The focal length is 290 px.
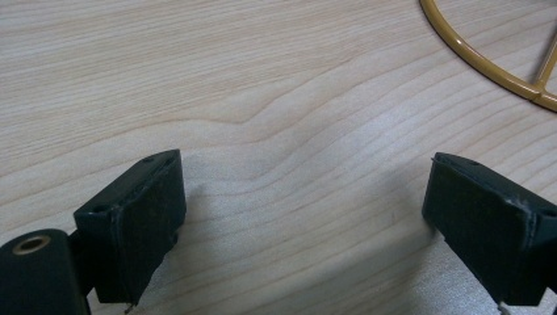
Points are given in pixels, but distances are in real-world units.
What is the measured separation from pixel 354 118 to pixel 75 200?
0.140 m

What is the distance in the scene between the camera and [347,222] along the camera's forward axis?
0.420 ft

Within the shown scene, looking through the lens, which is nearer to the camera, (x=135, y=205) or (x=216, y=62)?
(x=135, y=205)

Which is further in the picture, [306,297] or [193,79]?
[193,79]

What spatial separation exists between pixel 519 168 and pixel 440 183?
84 millimetres

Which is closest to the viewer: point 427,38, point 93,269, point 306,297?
point 93,269

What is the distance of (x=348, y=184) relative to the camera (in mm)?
135

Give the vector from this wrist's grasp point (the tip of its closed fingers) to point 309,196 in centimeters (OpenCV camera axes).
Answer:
(0.5, 1.0, 1.9)

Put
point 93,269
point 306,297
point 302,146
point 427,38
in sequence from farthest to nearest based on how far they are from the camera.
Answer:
point 427,38 → point 302,146 → point 306,297 → point 93,269

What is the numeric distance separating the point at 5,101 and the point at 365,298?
203 mm

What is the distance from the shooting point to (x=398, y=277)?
0.119 metres

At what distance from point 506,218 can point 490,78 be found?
0.137 metres

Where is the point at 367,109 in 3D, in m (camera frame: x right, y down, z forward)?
(0.048, -0.026, 0.153)

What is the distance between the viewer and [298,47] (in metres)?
0.170

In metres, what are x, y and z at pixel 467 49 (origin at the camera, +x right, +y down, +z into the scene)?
(0.114, -0.066, 0.171)

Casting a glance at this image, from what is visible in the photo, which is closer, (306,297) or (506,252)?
(506,252)

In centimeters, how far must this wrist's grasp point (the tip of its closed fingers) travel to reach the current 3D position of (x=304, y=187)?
2.2

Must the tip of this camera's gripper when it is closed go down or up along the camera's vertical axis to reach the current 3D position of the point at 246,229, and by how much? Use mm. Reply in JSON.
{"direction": "down", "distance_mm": 24}

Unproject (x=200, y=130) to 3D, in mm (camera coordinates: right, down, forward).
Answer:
(-40, -14, 146)

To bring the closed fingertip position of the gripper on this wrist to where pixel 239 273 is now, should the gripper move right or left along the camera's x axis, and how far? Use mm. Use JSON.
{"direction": "left", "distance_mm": 26}

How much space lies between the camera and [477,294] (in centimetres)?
11.7

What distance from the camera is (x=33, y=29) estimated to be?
0.173 m

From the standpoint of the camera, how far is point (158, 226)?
3.17 inches

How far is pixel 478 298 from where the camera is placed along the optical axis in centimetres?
11.7

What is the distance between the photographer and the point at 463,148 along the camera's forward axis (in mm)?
146

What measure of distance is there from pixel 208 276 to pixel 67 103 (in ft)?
0.390

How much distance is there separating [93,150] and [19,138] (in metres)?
0.039
